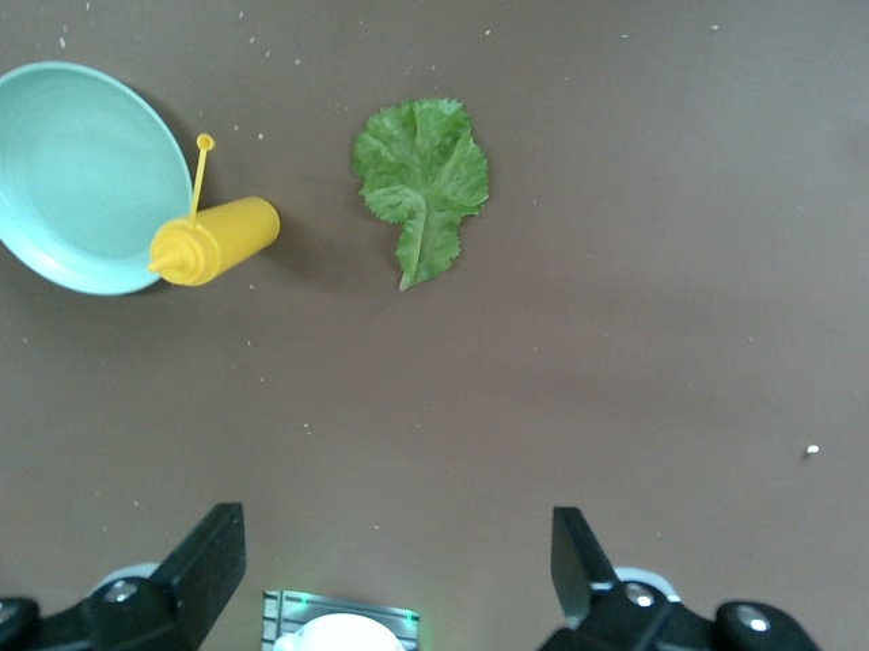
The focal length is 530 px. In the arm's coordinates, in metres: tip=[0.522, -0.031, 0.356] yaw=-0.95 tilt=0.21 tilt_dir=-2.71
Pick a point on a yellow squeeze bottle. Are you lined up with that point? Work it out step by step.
Yellow squeeze bottle: at (211, 243)
Where the gripper would land: (437, 271)
Offset right in the picture ≈ -0.152 m
Offset up in the picture ≈ 0.051 m
Picture right, in the arm's axes = (cos(yaw), sin(yaw)) = (cos(-0.95), sin(-0.95)) = (0.582, -0.813)
Picture up, in the arm's axes = (-sin(yaw), cos(yaw)) = (0.813, 0.582)
Move = offset right × picture right + offset up × picture up = -0.152 × (0.582, -0.813) + 0.051 × (0.813, 0.582) = (-0.047, 0.153) m
New position = tip + move = (0.522, -0.031) + (-0.047, 0.153) = (0.475, 0.122) m
Length of the move = √((-0.047)² + 0.153²) = 0.160 m
Lined up (within 0.02 m)? 0.160 ≥ 0.02, so no
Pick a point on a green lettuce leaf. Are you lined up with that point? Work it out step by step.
Green lettuce leaf: at (424, 183)
Where the gripper would land: (437, 271)
Offset right in the picture ≈ -0.011 m
Offset up in the picture ≈ 0.081 m
Picture right, in the arm's axes = (cos(yaw), sin(yaw)) = (cos(-0.95), sin(-0.95)) = (0.582, -0.813)
Picture up, in the arm's axes = (-sin(yaw), cos(yaw)) = (0.813, 0.582)
Move = offset right × picture right + offset up × picture up = -0.011 × (0.582, -0.813) + 0.081 × (0.813, 0.582) = (0.059, 0.056) m
New position = tip + move = (0.522, -0.031) + (0.059, 0.056) = (0.581, 0.025) m
Length of the move = √(0.059² + 0.056²) = 0.081 m
Lined up (within 0.02 m)? 0.081 ≥ 0.02, so no
